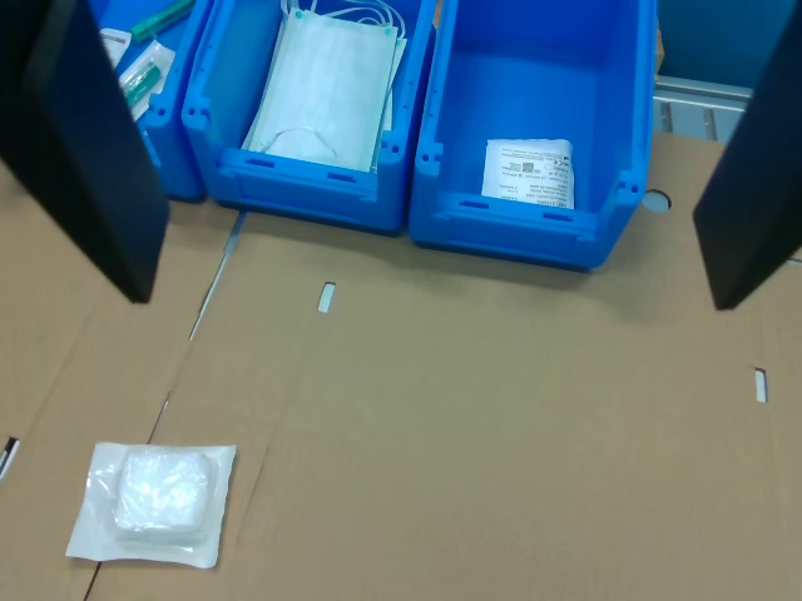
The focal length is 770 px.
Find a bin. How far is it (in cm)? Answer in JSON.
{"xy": [560, 69], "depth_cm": 68.4}
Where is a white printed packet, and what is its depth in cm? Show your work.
Position in the image: (154, 500)
Edge pixels: (84, 497), (224, 507)
Apparent span = √((224 − 84)² + (507 − 497)²) = 140 px
Real span ≈ 8.4 cm
Distance = focal length × real span / apparent span = 770 × 8.4 / 140 = 46.2 cm
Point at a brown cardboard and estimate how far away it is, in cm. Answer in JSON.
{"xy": [489, 428], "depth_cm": 51.5}
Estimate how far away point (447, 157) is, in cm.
63.6
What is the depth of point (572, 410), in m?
0.528
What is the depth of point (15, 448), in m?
0.485
